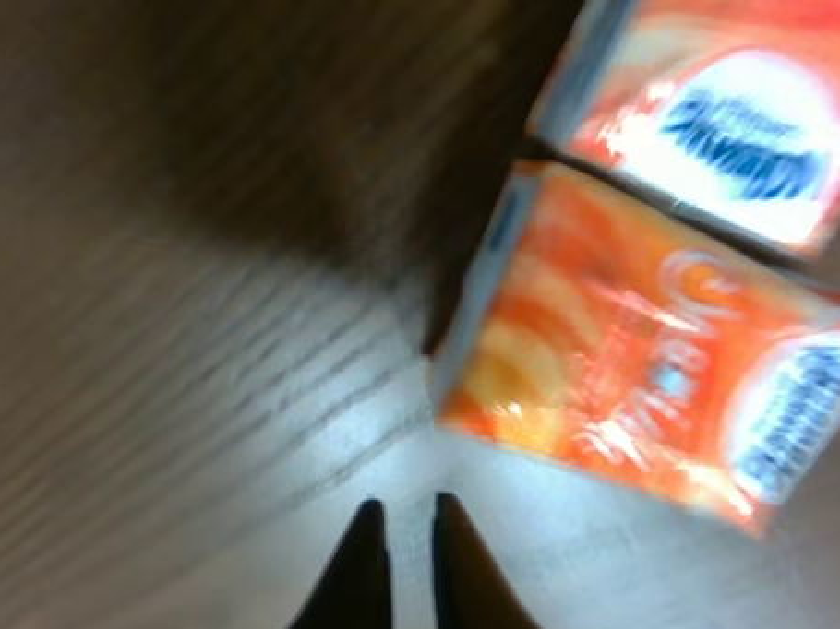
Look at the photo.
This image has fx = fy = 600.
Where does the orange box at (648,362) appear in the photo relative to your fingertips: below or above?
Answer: Above.
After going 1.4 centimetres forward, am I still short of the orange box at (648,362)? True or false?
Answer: True.
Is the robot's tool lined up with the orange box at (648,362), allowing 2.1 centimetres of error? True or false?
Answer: False.
